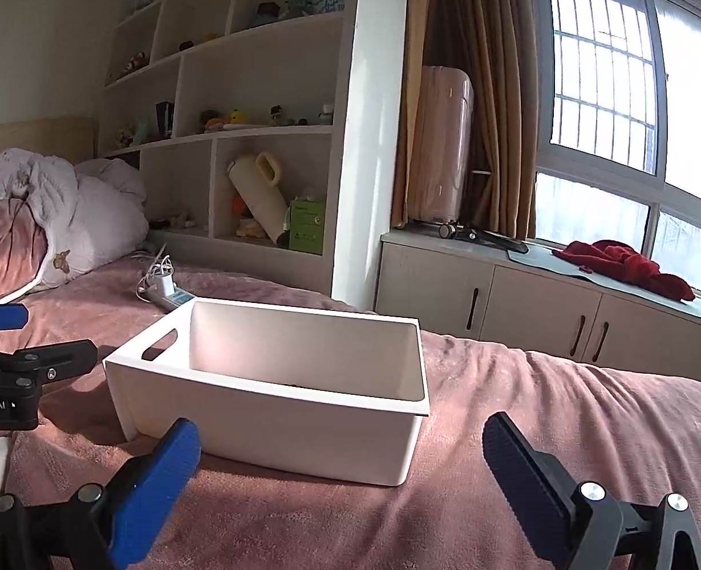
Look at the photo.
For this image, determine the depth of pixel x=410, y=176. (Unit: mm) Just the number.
1114

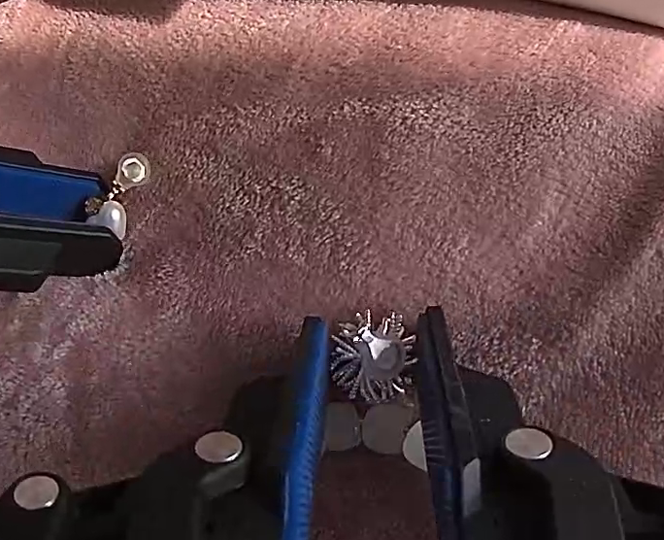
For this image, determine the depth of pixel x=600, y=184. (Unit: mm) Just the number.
126

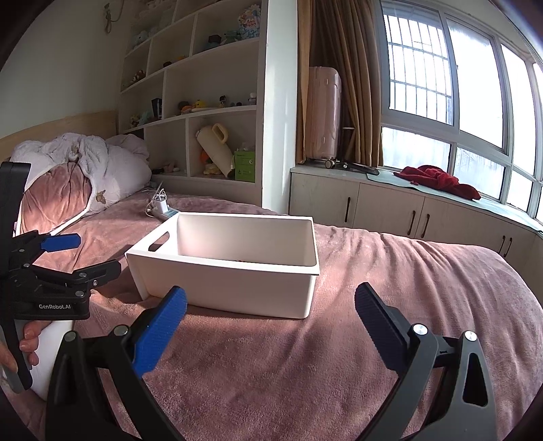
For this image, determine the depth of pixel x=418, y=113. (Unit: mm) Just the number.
1338

